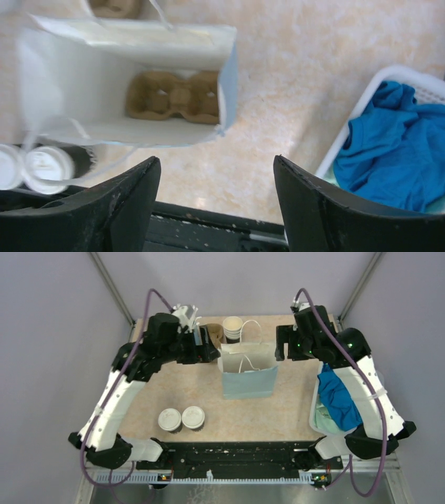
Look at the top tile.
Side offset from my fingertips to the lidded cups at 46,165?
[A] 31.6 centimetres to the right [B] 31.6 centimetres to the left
[B]

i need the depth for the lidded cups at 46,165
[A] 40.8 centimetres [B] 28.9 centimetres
[A]

